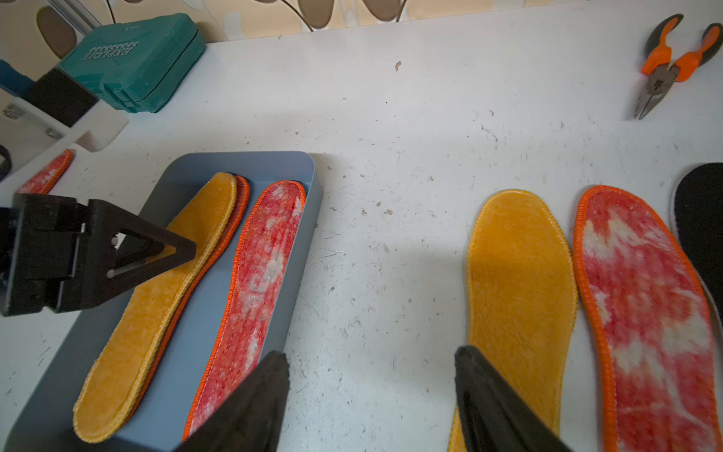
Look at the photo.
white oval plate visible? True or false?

false

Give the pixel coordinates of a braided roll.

not in this picture

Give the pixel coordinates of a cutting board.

not in view

For alignment with the loose red-white insole at (645, 313), is a rightward move of the end effector required? True or false?

true

Is there a loose mustard insole in view? True or false?

true

